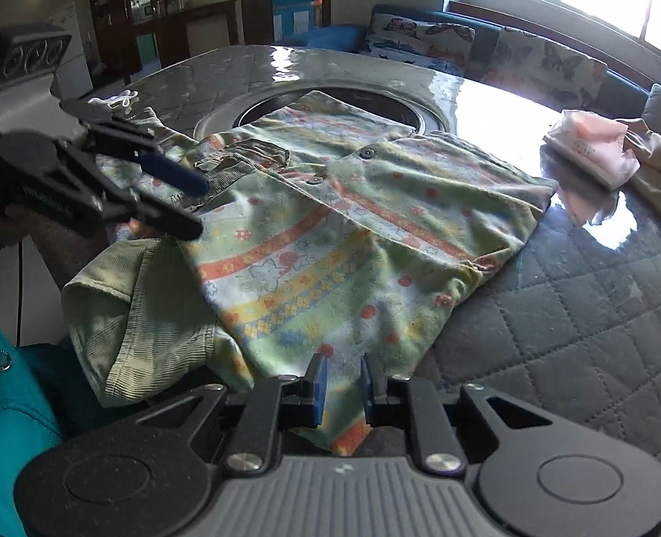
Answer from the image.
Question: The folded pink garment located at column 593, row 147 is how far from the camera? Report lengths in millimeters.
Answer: 295 millimeters

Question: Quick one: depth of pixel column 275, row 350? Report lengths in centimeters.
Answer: 17.2 centimeters

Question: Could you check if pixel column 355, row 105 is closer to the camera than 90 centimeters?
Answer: Yes

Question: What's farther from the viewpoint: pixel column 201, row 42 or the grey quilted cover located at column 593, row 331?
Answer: Pixel column 201, row 42

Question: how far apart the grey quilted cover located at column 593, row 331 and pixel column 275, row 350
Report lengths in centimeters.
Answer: 21.2 centimeters

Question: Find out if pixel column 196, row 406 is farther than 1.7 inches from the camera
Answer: Yes

